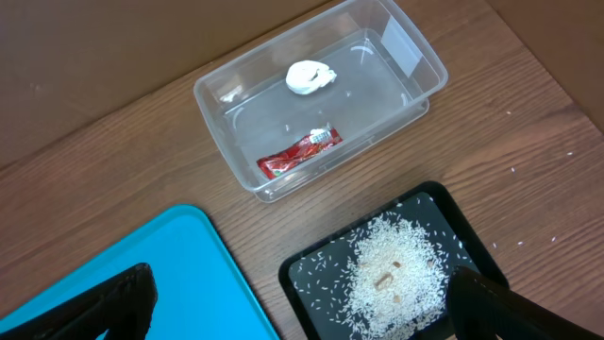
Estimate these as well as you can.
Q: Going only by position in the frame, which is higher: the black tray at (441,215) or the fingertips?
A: The black tray at (441,215).
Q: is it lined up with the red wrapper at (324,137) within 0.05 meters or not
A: No.
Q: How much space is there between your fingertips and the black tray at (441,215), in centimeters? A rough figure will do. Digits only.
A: 43
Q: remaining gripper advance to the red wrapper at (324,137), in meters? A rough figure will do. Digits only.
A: 0.40
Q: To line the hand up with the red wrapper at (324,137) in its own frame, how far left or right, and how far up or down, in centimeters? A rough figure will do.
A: right: 4, down: 9
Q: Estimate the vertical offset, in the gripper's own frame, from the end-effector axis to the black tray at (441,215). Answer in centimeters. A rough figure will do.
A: down: 19
